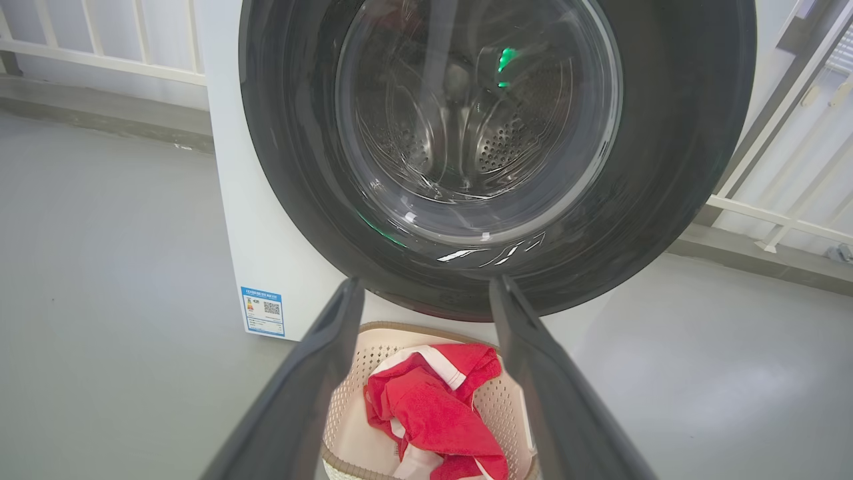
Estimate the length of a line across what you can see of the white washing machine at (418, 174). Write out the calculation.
Real size ≈ 56.2 cm
Opposite edges: (219, 174), (720, 174)
Size in pixels = 720 - 219 = 501 px
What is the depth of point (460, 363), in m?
0.492
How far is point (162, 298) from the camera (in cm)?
62.8
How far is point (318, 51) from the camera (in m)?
0.336
